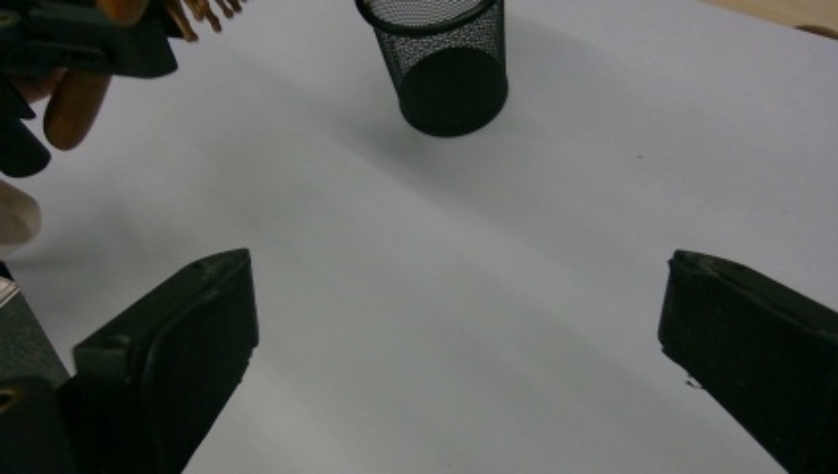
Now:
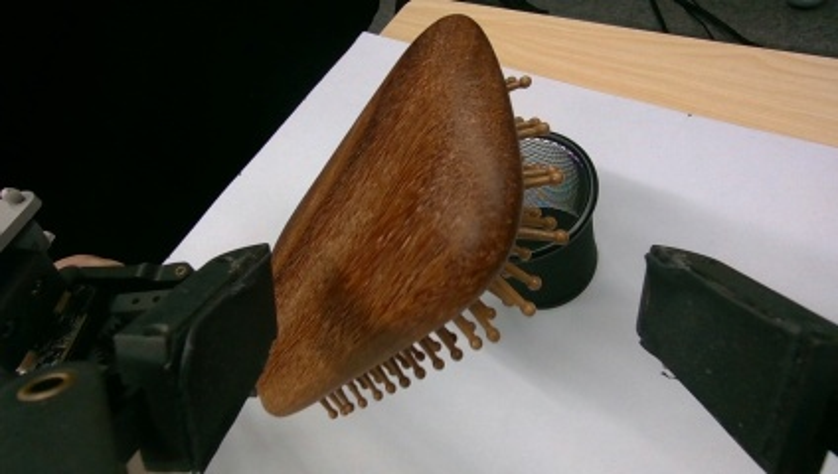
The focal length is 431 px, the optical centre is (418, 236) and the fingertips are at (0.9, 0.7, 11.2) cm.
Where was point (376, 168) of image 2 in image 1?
out of view
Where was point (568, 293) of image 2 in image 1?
[470, 121]
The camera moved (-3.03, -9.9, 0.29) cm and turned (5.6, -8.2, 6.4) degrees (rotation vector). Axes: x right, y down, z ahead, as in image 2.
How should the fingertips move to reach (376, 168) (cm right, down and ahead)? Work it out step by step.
In image 1: out of view, so can't triangulate
Depth: about 11.0 cm
Right of the camera = (x - centre x) * depth / focal length = (376 - 418) * 11.0 / 431 = -1.1 cm
Down from the camera = (y - centre y) * depth / focal length = (168 - 236) * 11.0 / 431 = -1.7 cm
From the fingertips = (right, down, depth) - fingertips = (-1.1, -1.7, 11.0) - (0.9, 0.7, 11.2) = (-2.0, -2.4, -0.2) cm
Would the fingertips close on that exact spot? no
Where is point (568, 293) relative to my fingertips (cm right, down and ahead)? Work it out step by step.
In image 1: (470, 121)
Lens distortion: small
Corrected for the turn = (470, 121) rotated by (-5.6, 8.2, -6.4) degrees = (521, 154)
Shift in y = 154 - 293 = -139 px
Pixels from centre = 154 - 236 = -82 px
Depth = (focal length * move down - pixels from centre * move ahead) / shift = (431 * (-9.9) - (-82) * 0.29) / (-139) = (-4266.9 - (-23.78)) / (-139) = -4243.12 / (-139) = 30.5 cm
Right of the camera = (x - centre x) * depth / focal length = (568 - 418) * 30.5 / 431 = 10.6 cm
Down from the camera = (y - centre y) * depth / focal length = (293 - 236) * 30.5 / 431 = 4.0 cm
From the fingertips = (right, down, depth) - fingertips = (10.6, 4.0, 30.5) - (0.9, 0.7, 11.2) = (9.7, 3.3, 19.3) cm
Would the fingertips close on that exact spot? no
